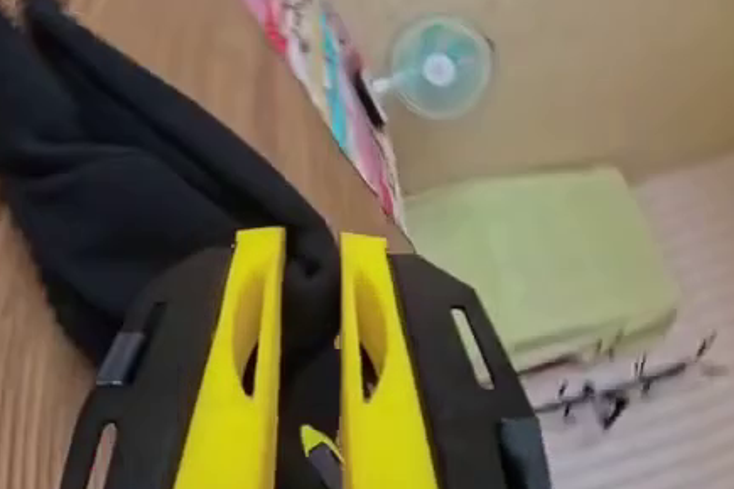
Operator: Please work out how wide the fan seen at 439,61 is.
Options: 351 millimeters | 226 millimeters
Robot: 351 millimeters
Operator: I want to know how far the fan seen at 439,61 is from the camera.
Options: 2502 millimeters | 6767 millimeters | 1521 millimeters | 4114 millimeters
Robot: 1521 millimeters
